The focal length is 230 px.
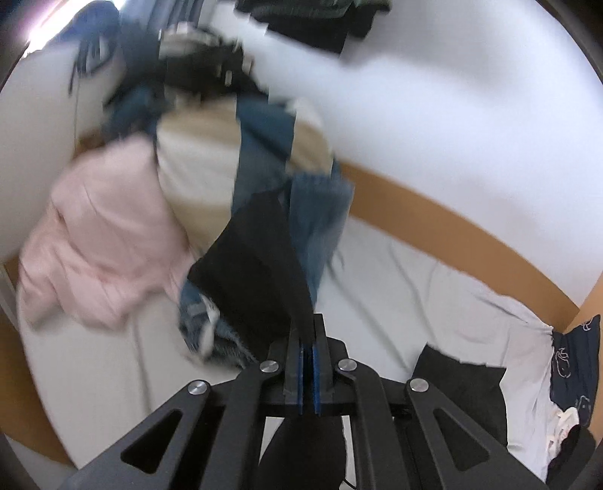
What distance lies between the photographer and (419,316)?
1.871ft

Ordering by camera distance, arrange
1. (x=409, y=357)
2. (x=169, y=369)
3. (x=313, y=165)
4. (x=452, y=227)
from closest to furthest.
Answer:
(x=169, y=369) → (x=409, y=357) → (x=313, y=165) → (x=452, y=227)

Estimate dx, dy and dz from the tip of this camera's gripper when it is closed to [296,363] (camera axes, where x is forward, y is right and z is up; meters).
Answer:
(-0.048, -0.002, -0.006)

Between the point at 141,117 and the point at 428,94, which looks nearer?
the point at 141,117

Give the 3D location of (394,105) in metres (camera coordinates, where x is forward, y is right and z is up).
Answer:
(0.716, 0.360, 0.599)

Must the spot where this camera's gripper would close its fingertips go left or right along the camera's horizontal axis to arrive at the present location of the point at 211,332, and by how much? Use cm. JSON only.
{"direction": "left", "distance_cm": 14.0}

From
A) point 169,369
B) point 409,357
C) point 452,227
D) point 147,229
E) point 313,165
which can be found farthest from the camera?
point 452,227

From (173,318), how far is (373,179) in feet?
2.798

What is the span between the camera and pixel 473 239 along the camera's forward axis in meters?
0.760

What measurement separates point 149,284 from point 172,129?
1.073 feet

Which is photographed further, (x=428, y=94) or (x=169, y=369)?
(x=428, y=94)

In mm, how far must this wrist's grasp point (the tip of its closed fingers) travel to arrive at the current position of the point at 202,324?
267

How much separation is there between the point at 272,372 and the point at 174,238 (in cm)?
43.7

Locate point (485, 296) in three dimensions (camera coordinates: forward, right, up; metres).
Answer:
(0.723, 0.751, -0.157)

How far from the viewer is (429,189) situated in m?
0.794

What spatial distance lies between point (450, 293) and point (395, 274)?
0.238 m

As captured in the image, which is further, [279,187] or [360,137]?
[360,137]

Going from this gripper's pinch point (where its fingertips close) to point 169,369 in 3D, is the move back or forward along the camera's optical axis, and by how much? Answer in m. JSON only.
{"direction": "forward", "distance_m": 0.183}

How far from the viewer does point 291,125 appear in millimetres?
521

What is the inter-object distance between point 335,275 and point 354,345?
0.748 feet

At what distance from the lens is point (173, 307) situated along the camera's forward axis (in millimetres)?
418

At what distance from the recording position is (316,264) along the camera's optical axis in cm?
60.7

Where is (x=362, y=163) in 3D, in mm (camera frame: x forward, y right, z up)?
(884, 249, 393)

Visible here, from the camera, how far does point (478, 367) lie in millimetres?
389

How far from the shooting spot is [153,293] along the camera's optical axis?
0.425 m

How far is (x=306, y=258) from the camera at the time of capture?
577 millimetres

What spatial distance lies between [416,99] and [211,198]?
82.8cm
